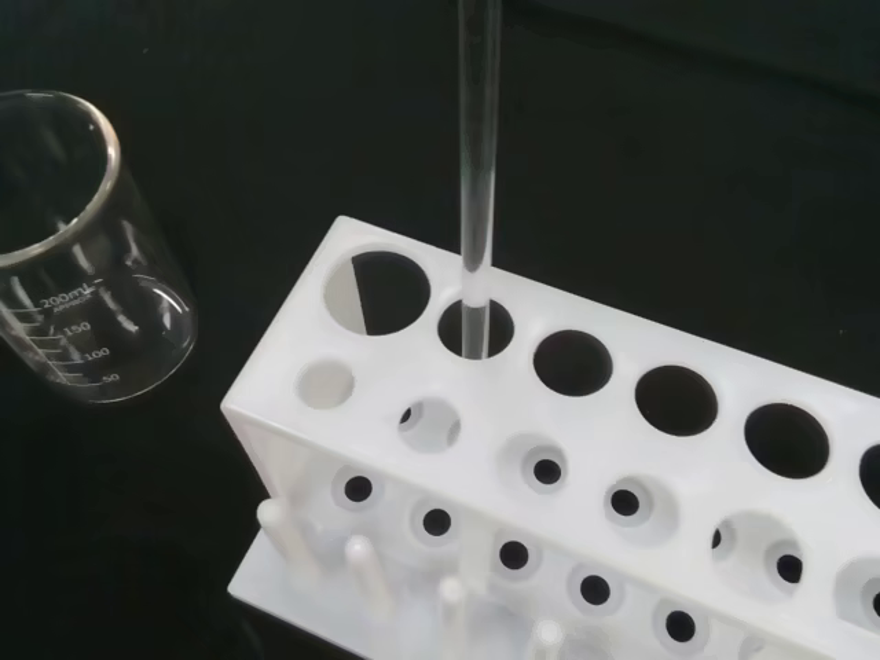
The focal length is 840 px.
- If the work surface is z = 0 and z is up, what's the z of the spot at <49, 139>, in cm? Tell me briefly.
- It's 8.2 cm up.
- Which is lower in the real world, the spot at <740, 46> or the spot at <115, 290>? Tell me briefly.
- It's the spot at <740, 46>.
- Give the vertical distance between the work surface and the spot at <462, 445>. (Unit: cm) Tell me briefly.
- It's 8.9 cm up.
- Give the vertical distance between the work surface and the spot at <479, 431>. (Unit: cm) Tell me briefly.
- It's 8.9 cm up.
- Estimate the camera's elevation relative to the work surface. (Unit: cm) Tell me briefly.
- The camera is at 28.8 cm.
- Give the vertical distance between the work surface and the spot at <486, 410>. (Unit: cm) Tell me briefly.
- Its height is 8.9 cm.
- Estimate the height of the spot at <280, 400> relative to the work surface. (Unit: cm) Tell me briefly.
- It's 8.9 cm up.
